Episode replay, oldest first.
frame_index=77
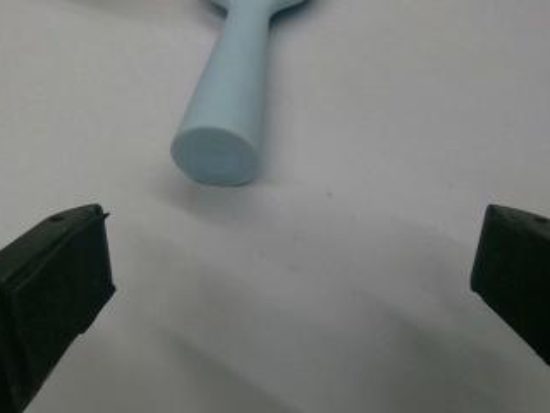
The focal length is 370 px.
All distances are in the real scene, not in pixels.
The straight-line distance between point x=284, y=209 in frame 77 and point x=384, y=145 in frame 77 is 5.0 cm.
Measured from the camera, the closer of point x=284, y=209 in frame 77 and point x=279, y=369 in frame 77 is point x=279, y=369 in frame 77.
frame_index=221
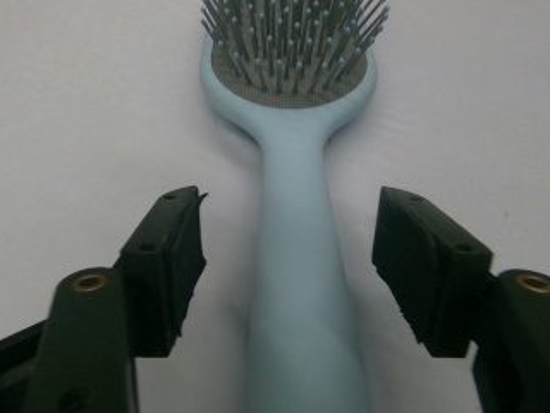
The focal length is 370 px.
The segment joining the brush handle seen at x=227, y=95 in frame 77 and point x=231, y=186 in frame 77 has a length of 3.3 cm.
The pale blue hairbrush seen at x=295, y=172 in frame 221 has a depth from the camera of 10.6 cm.
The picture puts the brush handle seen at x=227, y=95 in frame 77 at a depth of 12.8 cm.
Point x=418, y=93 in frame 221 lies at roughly 16.6 cm from the camera.
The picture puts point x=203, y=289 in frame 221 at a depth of 11.8 cm.
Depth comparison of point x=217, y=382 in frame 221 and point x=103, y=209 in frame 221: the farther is point x=103, y=209 in frame 221.
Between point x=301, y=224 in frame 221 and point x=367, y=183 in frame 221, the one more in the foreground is point x=301, y=224 in frame 221.
